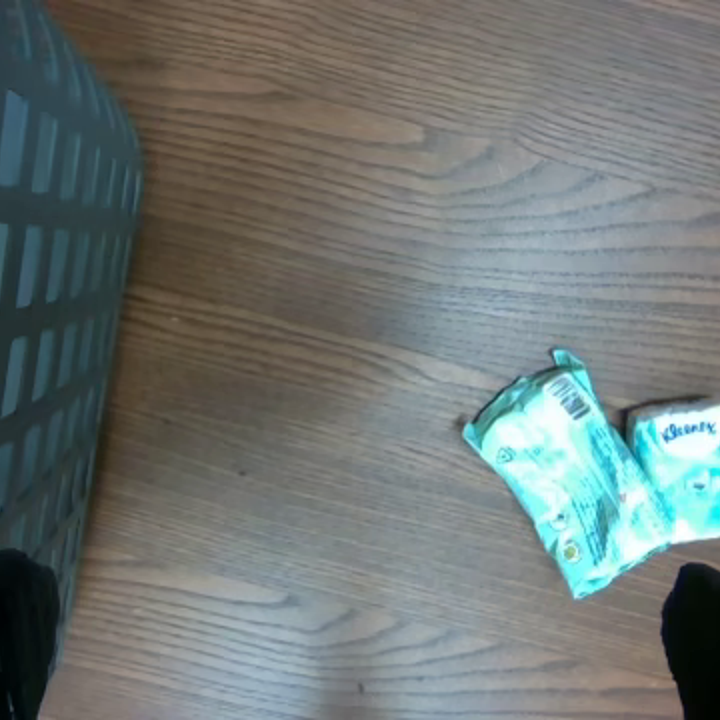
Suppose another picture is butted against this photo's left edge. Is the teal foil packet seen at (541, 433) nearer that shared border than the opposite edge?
no

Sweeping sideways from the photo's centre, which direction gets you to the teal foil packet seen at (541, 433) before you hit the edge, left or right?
right

